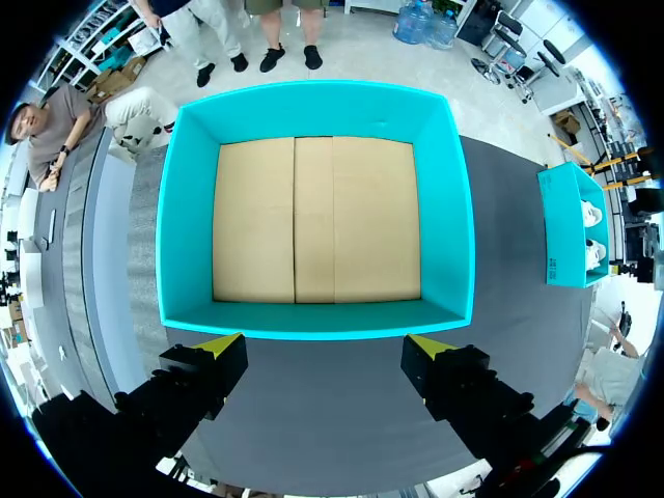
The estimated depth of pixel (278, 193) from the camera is 33.7 centimeters.
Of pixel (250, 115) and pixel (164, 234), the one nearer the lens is pixel (164, 234).
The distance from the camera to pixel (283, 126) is 30.3 centimeters.
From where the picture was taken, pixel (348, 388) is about 34.4 centimeters away.
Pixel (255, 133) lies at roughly 31.6 centimeters from the camera.
